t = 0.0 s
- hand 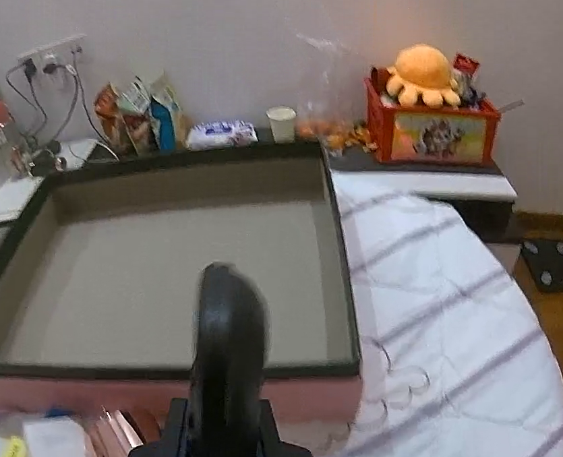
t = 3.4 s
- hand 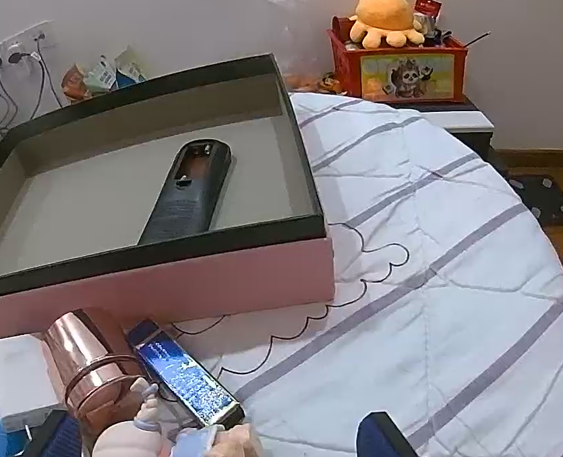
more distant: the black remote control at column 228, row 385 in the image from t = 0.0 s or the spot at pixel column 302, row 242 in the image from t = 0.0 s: the spot at pixel column 302, row 242 in the image from t = 0.0 s
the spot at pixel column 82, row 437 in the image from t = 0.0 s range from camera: 20 cm
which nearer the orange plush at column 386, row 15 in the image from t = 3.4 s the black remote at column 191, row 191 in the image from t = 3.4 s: the black remote
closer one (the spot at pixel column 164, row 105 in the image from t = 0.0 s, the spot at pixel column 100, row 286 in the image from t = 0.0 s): the spot at pixel column 100, row 286 in the image from t = 0.0 s
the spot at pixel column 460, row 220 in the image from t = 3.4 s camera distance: 26 cm
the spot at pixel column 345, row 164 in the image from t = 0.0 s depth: 104 cm
